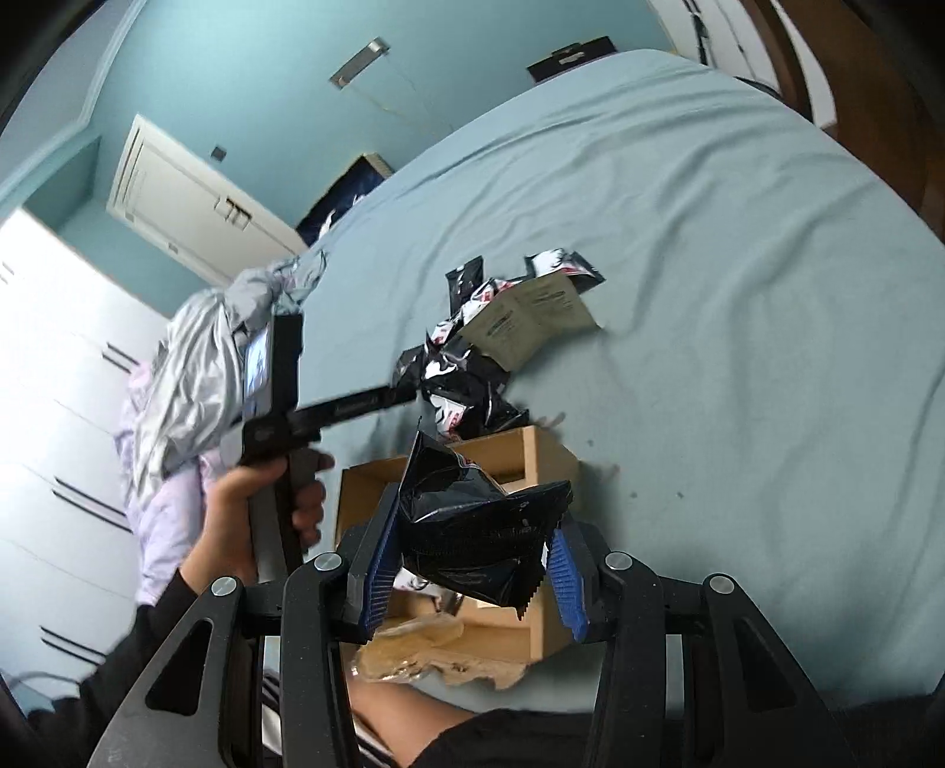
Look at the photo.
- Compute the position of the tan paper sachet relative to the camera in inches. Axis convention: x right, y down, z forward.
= (1.8, -2.7, 11.0)
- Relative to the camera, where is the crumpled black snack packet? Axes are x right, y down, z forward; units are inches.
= (0.1, 1.6, 4.2)
